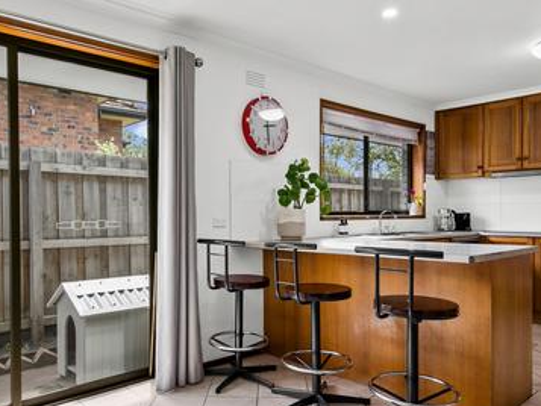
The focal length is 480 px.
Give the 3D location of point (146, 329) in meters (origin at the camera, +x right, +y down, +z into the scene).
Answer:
(-0.88, 0.89, 3.29)

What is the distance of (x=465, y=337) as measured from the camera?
2.68 m

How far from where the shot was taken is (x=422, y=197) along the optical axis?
5.62 metres

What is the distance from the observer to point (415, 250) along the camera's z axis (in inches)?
87.3

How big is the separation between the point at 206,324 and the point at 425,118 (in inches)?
146

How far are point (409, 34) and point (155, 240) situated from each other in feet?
7.63

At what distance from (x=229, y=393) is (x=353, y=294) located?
1.01 metres

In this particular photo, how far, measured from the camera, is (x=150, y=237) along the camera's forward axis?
10.5 feet

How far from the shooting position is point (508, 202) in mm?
5547

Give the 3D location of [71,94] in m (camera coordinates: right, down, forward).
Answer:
(-1.32, -0.72, 3.04)

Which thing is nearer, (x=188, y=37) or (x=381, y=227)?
(x=188, y=37)

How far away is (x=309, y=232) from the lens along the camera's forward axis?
421 cm

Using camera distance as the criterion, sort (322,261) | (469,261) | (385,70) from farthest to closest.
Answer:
(385,70)
(322,261)
(469,261)

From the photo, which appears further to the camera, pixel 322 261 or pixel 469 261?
pixel 322 261

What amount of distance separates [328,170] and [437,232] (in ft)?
5.23

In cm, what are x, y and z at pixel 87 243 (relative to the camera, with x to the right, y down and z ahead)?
(-124, 27, 311)

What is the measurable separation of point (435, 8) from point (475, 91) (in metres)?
2.44

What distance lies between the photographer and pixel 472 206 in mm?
5814

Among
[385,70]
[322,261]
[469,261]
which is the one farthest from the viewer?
[385,70]

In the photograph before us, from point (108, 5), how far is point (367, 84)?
9.24 ft

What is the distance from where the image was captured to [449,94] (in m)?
5.33

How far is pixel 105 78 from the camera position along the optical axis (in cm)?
311

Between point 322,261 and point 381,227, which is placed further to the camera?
point 381,227
